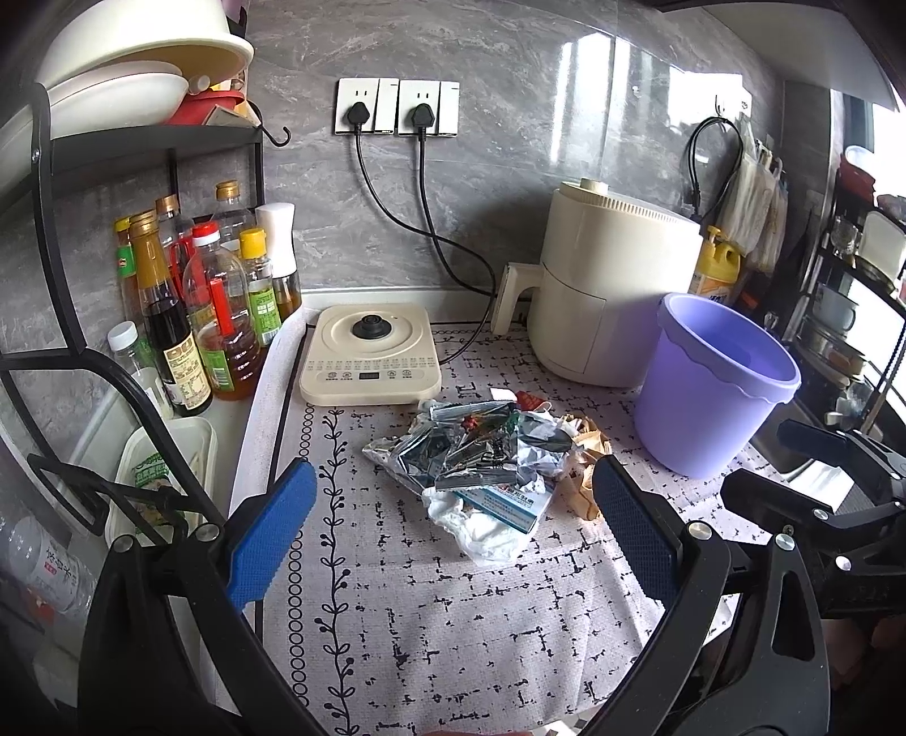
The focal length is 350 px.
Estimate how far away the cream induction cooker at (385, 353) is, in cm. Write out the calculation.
Physical size ≈ 17.2 cm
Edges: (306, 355), (436, 353)
Apparent size = sqrt((436 - 306)^2 + (355 - 353)^2) = 130 px
Depth = focal length * physical size / apparent size = 350 * 17.2 / 130 = 46.3 cm
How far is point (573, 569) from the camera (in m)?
0.251
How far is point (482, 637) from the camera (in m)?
0.201
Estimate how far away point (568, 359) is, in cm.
44.8
